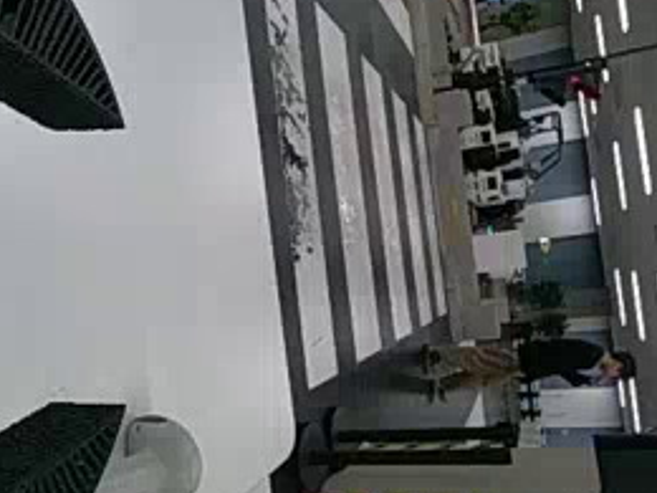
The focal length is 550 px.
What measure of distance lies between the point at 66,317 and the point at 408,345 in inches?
166.80

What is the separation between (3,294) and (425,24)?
6.99 m

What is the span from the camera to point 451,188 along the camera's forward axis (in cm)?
743.3

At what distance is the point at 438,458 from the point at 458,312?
463.7cm

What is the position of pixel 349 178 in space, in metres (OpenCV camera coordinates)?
(0.138, -0.444, 3.617)

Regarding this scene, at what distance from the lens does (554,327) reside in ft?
42.83

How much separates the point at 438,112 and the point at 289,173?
449.8 centimetres

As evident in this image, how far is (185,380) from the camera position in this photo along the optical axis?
1.775ft

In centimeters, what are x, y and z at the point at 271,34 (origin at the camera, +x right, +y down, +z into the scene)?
(-28.3, -105.1, 274.1)

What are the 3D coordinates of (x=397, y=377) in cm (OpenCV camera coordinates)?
(51.9, 98.9, 410.2)

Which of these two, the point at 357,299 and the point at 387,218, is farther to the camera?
the point at 387,218

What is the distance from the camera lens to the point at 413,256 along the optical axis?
5.13 metres

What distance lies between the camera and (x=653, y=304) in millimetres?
8581

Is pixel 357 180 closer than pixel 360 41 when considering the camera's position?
Yes

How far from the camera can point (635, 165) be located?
334.91 inches

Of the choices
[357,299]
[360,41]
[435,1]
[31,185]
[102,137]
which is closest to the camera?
[31,185]

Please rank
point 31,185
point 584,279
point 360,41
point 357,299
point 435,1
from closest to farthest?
point 31,185
point 357,299
point 360,41
point 435,1
point 584,279

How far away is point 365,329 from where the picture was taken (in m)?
3.51

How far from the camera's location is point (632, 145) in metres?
8.47

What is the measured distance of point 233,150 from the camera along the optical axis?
696 mm

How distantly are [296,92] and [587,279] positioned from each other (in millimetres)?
11713

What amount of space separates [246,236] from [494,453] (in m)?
1.84

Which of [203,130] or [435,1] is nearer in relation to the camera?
[203,130]
